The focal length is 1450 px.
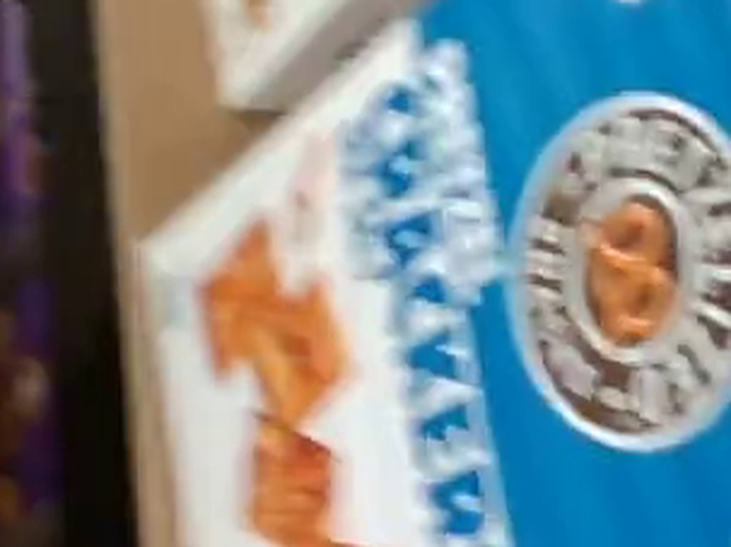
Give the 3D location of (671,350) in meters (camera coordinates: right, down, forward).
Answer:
(0.047, 0.012, 0.221)

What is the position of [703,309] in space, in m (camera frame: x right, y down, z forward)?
(0.051, 0.006, 0.216)

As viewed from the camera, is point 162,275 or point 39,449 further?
point 39,449

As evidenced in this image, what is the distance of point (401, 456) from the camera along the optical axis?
0.283m

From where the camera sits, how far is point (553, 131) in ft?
0.809

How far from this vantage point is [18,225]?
930mm

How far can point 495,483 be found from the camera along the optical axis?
0.844 ft

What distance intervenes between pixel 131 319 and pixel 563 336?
17.3cm

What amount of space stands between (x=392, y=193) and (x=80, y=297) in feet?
0.526

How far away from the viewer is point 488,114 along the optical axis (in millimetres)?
262

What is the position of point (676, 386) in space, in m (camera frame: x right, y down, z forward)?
(0.048, 0.017, 0.220)

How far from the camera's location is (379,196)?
291 mm

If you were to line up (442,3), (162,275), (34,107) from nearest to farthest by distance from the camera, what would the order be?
(442,3) → (162,275) → (34,107)

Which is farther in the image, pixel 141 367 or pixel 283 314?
pixel 141 367

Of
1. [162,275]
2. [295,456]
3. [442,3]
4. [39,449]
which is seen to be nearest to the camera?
[442,3]

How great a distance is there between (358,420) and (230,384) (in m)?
0.058

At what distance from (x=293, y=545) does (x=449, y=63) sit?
0.113 m

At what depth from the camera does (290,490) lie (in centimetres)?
32.0

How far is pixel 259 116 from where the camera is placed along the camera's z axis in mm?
423

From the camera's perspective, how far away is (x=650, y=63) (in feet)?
0.746

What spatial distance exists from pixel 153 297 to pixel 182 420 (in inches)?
1.40

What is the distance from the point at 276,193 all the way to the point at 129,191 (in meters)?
0.083
